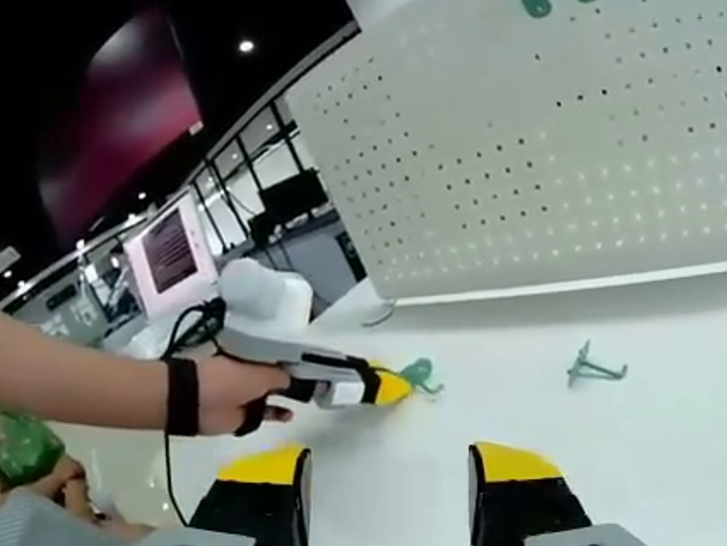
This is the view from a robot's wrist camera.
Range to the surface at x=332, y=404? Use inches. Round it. 11 in
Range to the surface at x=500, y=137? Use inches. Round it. 13 in
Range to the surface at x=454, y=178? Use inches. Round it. 16 in
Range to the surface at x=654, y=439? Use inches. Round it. 6 in
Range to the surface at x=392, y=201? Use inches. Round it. 19 in
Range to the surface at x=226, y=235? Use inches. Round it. 234 in
